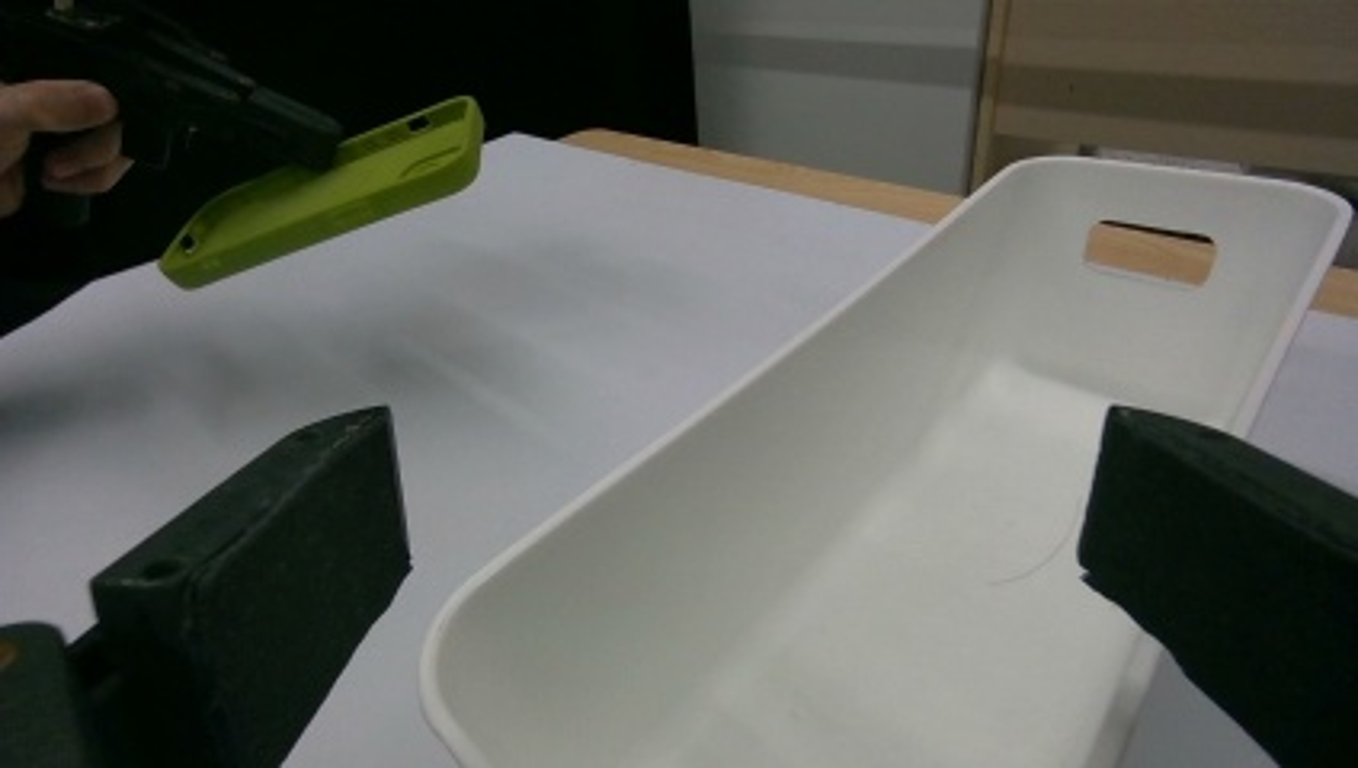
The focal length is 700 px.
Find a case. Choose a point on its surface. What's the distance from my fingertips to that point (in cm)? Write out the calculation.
Where the fingertips would meet: at (732, 424), depth ≈ 11.2 cm
Case: at (328, 190), depth ≈ 32.1 cm
Forward = object depth − fingertip depth = 32.1 − 11.2 = 20.9 cm
Right of the fingertips ≈ -17.1 cm
Down from the fingertips ≈ -9.6 cm
Straight-line distance = √(forward² + right² + down²) = √(20.9² + (-17.1)² + (-9.6)²) = 28.7 cm
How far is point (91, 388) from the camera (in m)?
0.395
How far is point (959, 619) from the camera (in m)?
0.212
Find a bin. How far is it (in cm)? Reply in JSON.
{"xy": [997, 449], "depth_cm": 26.9}
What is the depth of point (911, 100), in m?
1.494
